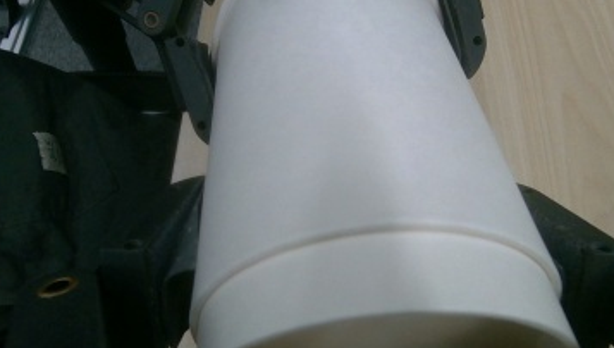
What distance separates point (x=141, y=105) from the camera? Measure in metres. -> Around 0.407 metres
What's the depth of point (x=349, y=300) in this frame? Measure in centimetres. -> Around 5.0 centimetres
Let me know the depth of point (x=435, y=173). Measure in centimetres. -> Around 6.3 centimetres
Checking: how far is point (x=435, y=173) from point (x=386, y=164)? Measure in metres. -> Around 0.009 metres
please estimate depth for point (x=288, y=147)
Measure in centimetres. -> Around 6.8 centimetres
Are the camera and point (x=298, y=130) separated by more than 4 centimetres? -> Yep
